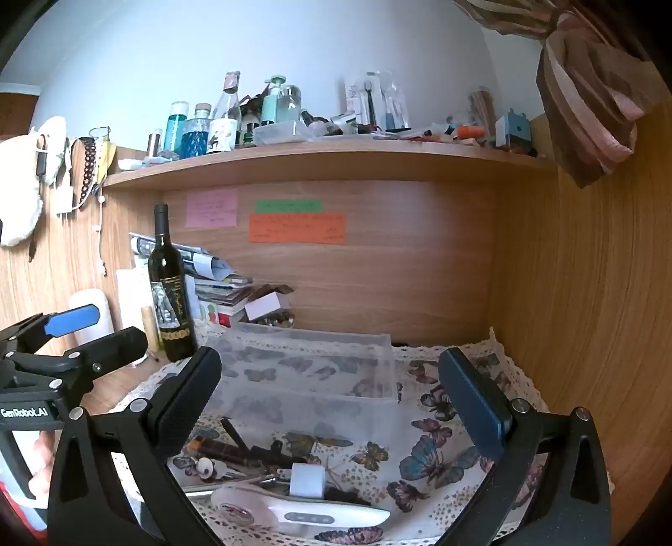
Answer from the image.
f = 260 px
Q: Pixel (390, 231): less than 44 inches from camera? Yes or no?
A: yes
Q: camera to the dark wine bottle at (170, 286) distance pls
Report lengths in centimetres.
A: 38.2 centimetres
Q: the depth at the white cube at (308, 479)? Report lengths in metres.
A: 0.177 metres
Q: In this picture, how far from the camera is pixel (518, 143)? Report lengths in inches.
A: 10.8 inches
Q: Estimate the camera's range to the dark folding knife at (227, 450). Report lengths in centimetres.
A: 22.1 centimetres
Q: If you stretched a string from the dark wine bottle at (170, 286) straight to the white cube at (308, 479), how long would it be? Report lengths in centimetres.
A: 36.4 centimetres
